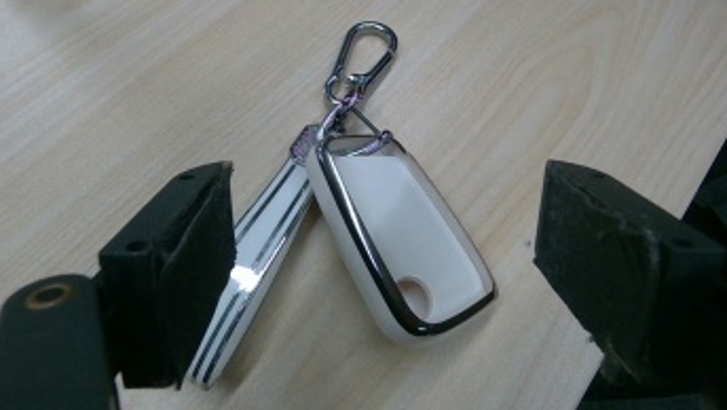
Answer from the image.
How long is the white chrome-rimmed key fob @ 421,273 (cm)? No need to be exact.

Roughly 7 centimetres.

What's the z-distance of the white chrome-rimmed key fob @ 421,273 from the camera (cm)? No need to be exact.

The camera is 13 centimetres from the white chrome-rimmed key fob @ 421,273.

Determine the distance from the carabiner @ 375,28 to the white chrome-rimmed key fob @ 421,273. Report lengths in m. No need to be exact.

~0.11 metres

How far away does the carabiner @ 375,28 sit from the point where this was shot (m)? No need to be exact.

About 0.19 metres.

